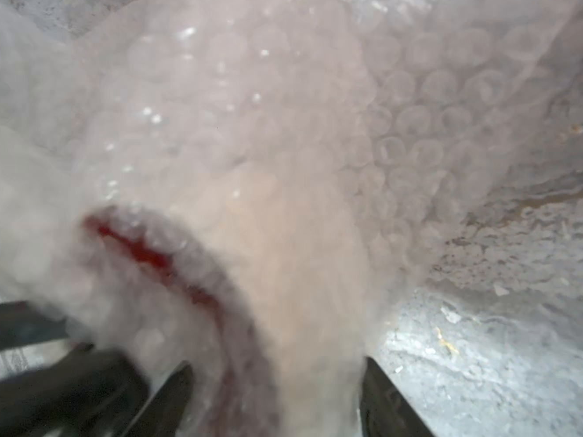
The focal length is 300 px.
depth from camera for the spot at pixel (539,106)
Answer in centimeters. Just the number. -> 9.9
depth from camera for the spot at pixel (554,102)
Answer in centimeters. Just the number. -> 9.7
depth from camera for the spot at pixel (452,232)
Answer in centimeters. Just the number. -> 11.7
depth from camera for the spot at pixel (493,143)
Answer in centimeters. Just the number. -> 10.6
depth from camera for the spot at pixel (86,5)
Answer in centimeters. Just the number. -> 18.9
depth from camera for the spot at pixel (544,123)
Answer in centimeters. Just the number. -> 9.9
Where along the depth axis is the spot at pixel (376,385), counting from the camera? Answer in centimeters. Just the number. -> 7.9
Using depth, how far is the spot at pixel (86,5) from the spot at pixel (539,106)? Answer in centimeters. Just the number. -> 25.8
